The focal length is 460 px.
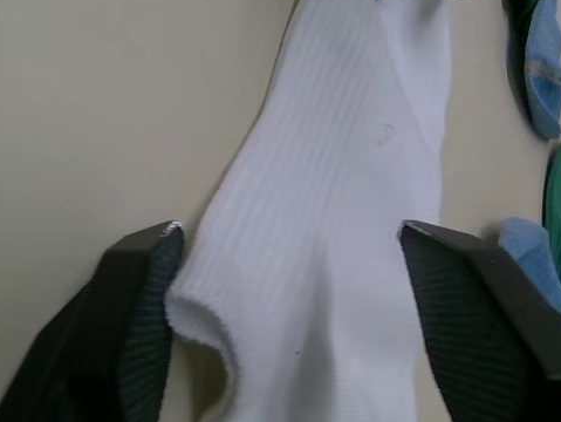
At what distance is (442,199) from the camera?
0.685 ft

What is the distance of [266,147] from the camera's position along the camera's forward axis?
0.407ft

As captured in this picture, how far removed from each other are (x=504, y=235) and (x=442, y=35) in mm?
98

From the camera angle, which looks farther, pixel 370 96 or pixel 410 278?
pixel 370 96

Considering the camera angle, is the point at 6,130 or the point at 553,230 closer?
the point at 6,130

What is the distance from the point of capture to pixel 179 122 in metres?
0.109

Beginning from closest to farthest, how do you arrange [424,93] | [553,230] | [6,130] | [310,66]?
[6,130] → [310,66] → [424,93] → [553,230]

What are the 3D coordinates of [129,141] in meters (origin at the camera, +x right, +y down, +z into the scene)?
(-0.034, -0.015, 0.100)

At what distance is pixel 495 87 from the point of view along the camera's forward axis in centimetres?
29.5

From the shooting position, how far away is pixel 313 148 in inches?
5.29

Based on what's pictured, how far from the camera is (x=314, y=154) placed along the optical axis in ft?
0.441

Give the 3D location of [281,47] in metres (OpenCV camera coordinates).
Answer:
(0.000, -0.051, 0.141)

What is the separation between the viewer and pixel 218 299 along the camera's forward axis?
9.4 centimetres

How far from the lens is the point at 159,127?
10.5 centimetres

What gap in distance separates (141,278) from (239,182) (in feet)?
0.153

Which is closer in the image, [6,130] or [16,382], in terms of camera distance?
[16,382]

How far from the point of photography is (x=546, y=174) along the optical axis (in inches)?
13.27

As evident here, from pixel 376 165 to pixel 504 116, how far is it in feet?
0.612

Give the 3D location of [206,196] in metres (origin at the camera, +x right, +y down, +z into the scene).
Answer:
(-0.018, -0.003, 0.109)

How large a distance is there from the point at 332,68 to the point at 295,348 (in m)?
0.088

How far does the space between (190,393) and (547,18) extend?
39.4 centimetres

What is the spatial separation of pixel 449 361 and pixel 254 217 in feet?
0.176

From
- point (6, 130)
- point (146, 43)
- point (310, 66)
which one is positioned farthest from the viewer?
point (310, 66)
